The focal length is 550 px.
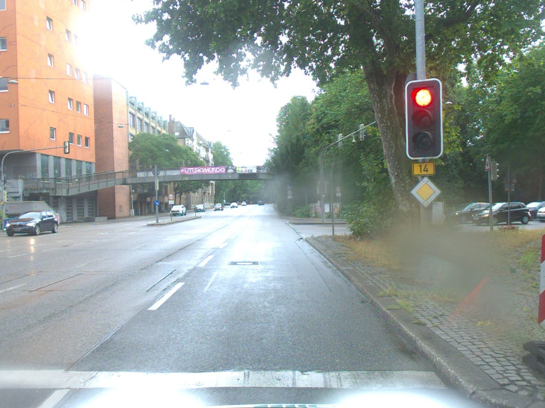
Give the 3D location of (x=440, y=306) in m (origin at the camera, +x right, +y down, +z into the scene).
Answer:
(2.34, 1.37, 7.68)

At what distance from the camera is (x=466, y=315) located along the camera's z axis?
7.06 meters

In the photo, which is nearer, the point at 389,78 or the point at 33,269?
the point at 33,269

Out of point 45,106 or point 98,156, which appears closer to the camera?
point 45,106

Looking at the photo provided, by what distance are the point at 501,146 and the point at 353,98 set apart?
56.9ft

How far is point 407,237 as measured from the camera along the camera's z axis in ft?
68.1

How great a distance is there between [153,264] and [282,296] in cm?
618

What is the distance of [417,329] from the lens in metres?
6.38

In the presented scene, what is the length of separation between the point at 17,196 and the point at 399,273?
171ft

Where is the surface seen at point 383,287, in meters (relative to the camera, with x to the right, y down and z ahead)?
(1.88, 1.35, 9.35)

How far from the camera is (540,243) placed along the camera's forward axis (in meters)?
17.9

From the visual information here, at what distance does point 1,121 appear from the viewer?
181 ft

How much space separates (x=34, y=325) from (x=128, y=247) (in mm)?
14142

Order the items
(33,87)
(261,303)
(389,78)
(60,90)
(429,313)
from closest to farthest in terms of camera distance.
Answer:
(429,313) < (261,303) < (389,78) < (33,87) < (60,90)

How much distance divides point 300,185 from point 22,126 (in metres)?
29.9

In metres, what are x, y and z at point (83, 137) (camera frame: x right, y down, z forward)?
(-23.69, -8.02, 68.89)

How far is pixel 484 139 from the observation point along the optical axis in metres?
65.3

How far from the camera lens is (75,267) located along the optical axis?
1381 centimetres

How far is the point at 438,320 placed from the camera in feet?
22.2

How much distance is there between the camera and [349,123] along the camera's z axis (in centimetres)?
5446

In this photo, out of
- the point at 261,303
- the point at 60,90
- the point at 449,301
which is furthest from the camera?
the point at 60,90

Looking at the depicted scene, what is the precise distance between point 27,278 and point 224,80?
15.3 meters

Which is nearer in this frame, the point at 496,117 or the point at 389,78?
the point at 389,78
